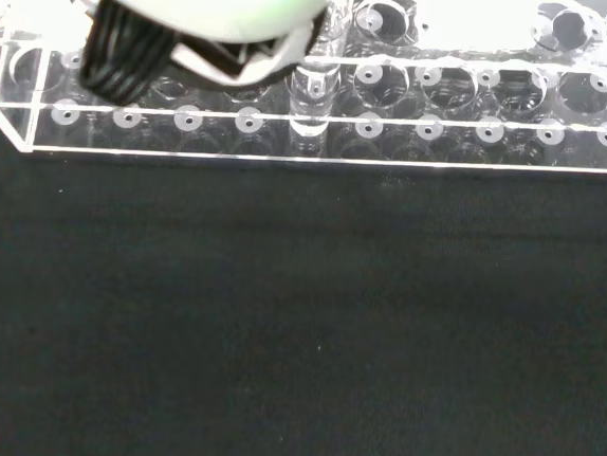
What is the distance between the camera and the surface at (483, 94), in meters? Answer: 0.253m
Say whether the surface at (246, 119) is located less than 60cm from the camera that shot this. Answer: yes
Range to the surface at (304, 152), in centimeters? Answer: 26.0cm
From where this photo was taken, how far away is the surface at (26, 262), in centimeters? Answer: 24.1cm
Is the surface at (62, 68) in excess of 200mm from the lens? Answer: yes
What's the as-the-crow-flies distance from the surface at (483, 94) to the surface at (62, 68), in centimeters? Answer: 16.0cm
